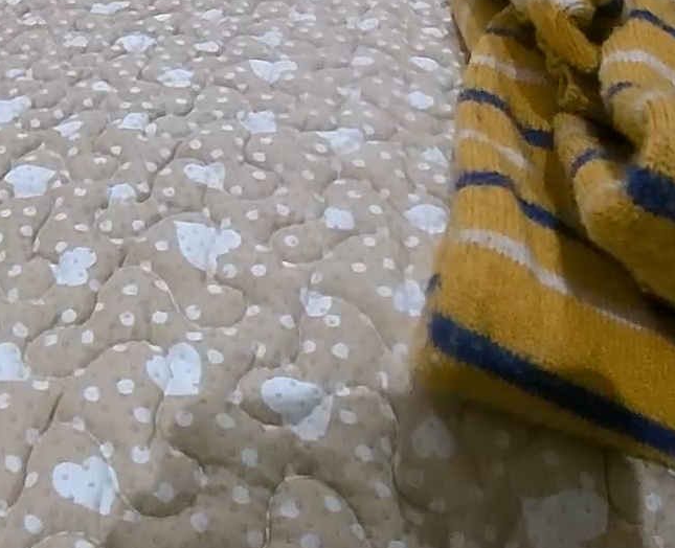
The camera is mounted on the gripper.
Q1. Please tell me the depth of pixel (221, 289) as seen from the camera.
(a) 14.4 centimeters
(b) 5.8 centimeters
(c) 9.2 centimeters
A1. a

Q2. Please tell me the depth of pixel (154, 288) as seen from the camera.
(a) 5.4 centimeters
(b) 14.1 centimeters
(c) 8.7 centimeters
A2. b

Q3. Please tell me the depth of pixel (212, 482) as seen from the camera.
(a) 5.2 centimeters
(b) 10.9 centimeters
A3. b

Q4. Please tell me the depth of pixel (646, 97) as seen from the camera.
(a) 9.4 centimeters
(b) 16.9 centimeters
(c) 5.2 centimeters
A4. a

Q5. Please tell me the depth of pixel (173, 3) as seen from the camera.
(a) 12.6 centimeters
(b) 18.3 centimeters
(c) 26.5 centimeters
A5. c

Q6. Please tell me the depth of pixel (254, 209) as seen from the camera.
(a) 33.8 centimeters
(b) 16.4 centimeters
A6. b

